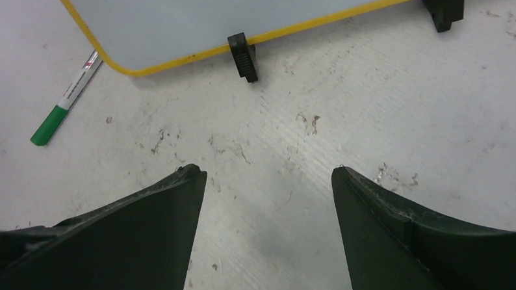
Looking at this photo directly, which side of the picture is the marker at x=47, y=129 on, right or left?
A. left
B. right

A

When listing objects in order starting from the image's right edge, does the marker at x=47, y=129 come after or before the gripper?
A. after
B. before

A

